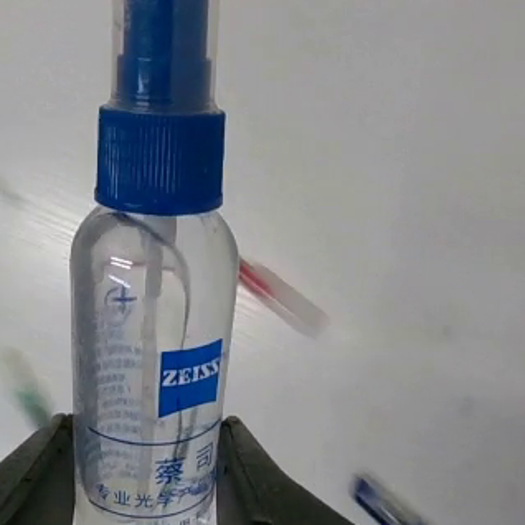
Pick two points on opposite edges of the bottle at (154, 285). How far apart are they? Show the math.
Actual size ≈ 2.9 cm
Opposite edges: (73, 285), (235, 285)
Apparent size = 235 − 73 = 162 px
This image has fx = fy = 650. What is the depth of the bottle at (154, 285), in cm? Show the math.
Distance from the camera = focal length × actual size ÷ apparent size = 650 × 2.9 ÷ 162 = 11.6 cm
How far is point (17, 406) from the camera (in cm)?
38.9
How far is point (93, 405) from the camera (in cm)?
12.2
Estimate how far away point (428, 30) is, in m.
0.312
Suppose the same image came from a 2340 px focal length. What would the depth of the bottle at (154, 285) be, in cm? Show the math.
Distance from the camera = focal length × actual size ÷ apparent size = 2340 × 2.9 ÷ 162 = 41.9 cm
